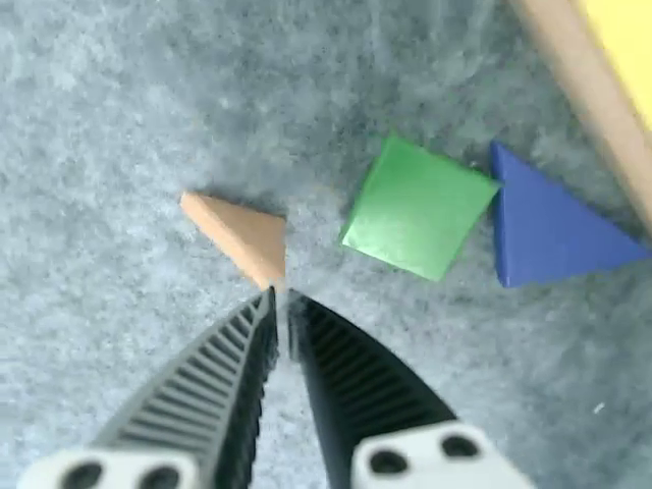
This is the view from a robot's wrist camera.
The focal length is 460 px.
### Which way does the dark blue triangle slide in the picture if it's pulled away from the green square, left or right?
Right

### Of the two upright gridlines in a rule-of-thirds overlay, which one, right or left, is more distant from the dark blue triangle?
Left

